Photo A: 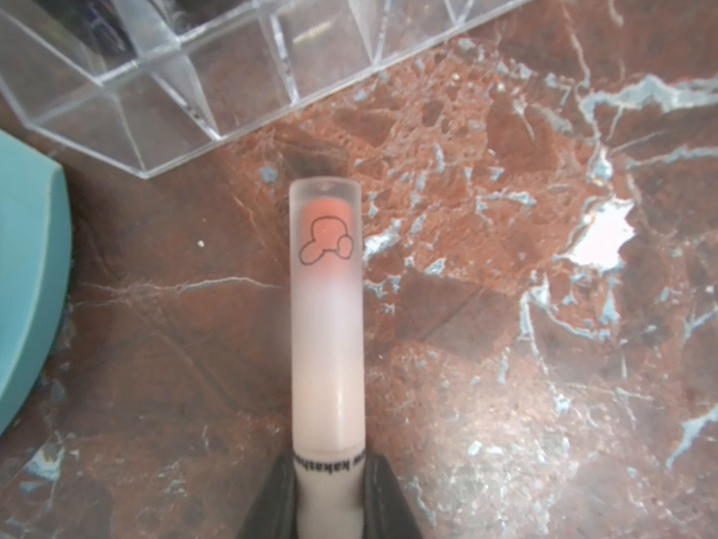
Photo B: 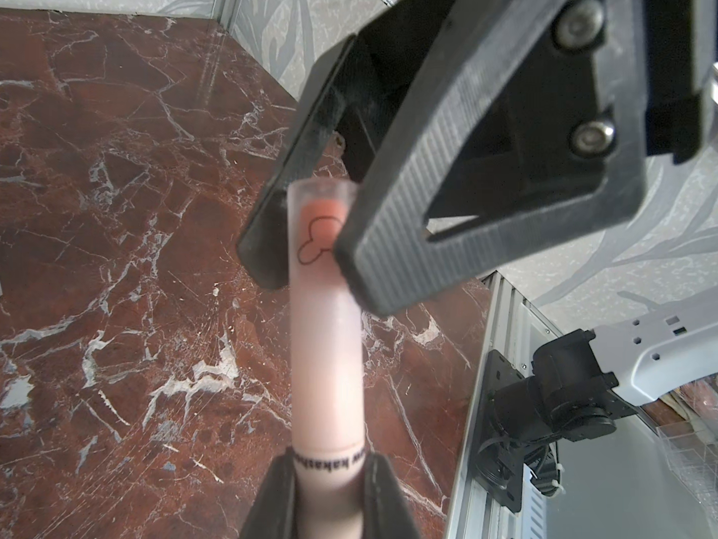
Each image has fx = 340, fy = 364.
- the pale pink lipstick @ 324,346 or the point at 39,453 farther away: point at 39,453
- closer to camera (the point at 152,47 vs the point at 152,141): point at 152,141
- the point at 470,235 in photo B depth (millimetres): 69
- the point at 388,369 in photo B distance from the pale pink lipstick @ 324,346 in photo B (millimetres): 339
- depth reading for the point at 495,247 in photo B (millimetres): 73
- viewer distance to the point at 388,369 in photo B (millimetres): 400
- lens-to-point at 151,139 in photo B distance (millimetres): 382
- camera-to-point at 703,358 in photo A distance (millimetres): 103
